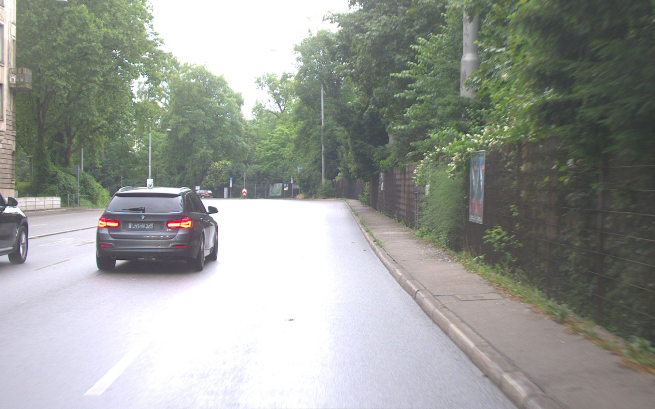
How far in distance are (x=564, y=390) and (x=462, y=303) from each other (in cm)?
563

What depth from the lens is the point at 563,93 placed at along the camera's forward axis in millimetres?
11357

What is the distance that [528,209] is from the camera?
15.7 meters

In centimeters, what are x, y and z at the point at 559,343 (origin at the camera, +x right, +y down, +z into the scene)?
(204, 124, 1018)

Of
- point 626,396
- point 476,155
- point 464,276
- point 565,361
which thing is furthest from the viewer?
point 476,155

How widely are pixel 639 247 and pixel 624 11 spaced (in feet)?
7.20

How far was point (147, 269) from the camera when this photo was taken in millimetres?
20018

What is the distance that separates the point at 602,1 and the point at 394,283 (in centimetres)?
948

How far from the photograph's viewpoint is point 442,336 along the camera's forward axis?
1196cm

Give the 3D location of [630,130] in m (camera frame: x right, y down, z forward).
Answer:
(2.45, -0.56, 9.38)

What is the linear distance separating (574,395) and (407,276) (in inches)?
419

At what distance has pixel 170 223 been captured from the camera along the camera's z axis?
18.7 metres

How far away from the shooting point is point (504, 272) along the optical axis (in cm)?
1616

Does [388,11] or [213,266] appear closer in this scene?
[213,266]

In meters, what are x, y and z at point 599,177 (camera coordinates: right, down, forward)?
(2.82, -0.23, 12.03)

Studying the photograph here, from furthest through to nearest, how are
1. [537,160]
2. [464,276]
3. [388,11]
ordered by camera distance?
[388,11] > [464,276] > [537,160]

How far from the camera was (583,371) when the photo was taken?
341 inches

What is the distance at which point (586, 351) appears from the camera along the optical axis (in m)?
9.59

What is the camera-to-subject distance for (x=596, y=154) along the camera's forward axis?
10.9 meters

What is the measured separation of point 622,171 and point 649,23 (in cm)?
165

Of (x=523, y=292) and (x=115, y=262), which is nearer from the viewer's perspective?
(x=523, y=292)

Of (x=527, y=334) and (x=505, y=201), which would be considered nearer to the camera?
(x=527, y=334)

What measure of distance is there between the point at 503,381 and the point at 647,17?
2907mm
